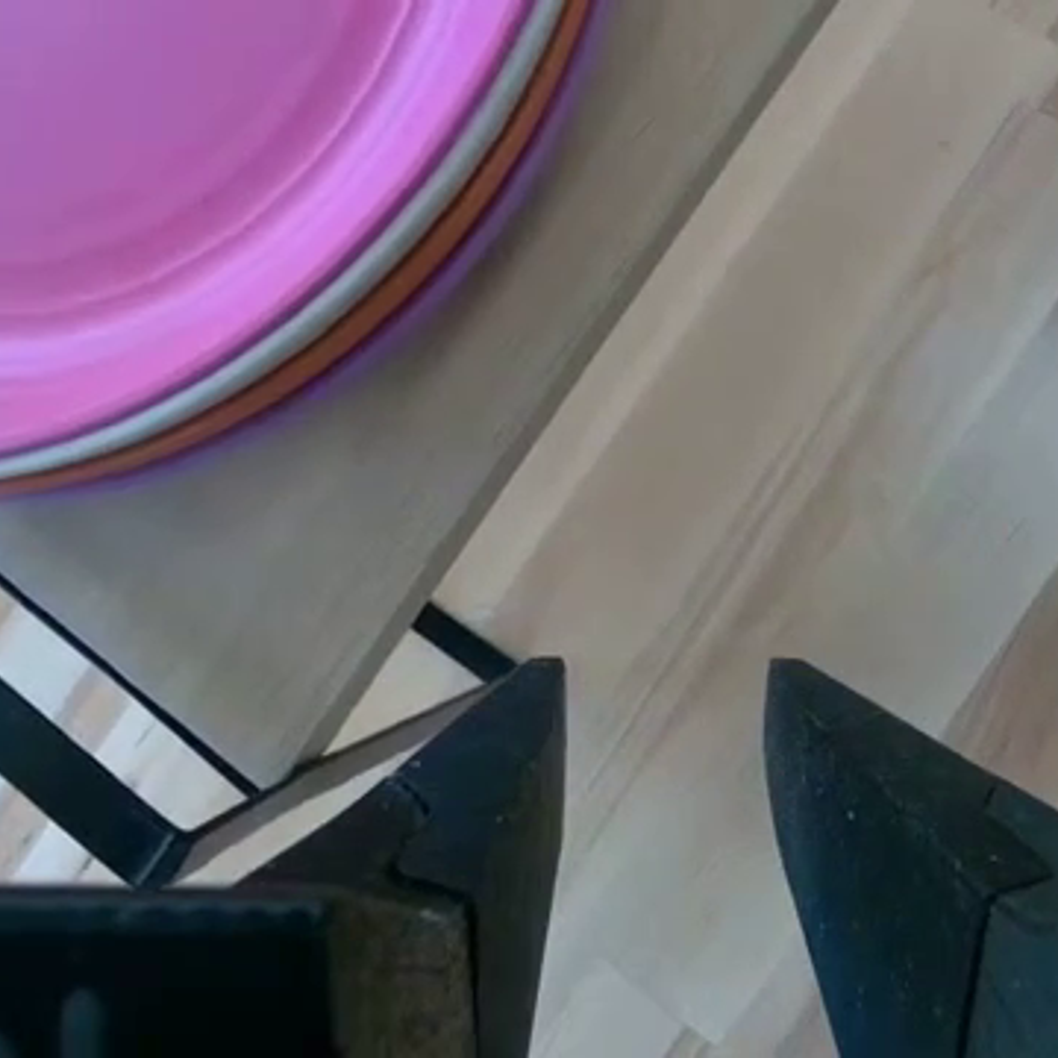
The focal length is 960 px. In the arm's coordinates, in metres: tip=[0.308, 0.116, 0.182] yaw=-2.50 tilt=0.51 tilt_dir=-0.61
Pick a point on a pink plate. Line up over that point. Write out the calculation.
Pink plate: at (30, 207)
Spot straight below the gripper: (734, 682)
Error right in the picture: about -0.099 m
Error up in the picture: about 0.074 m
Picture right, in the arm's axes = (cos(yaw), sin(yaw)) = (cos(-2.50), sin(-2.50)) = (-0.801, -0.598)
Picture up, in the arm's axes = (-sin(yaw), cos(yaw)) = (0.598, -0.801)
Move = error right * picture right + error up * picture up = -0.099 * (-0.801, -0.598) + 0.074 * (0.598, -0.801) = (0.124, 0.000) m
Target = tip + move = (0.308, 0.116) + (0.124, 0.000) = (0.432, 0.116) m
Length of the move = sqrt(0.124^2 + 0.000^2) = 0.124 m
Lined up to begin with (within 0.02 m)? 0.124 >= 0.02, so no
